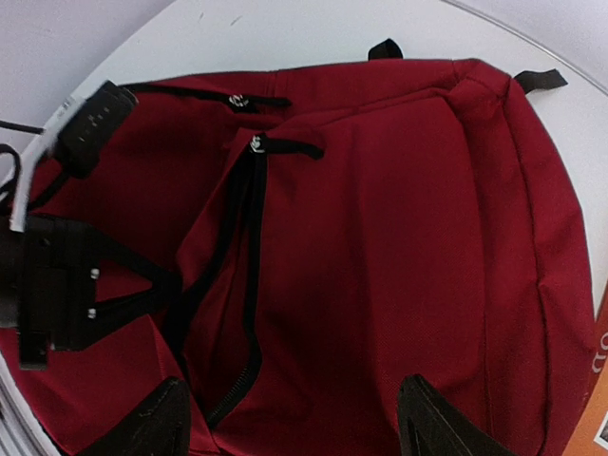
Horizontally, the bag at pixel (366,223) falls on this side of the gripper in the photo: right
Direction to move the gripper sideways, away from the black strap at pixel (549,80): left.
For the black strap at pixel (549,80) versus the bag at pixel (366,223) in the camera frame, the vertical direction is up.
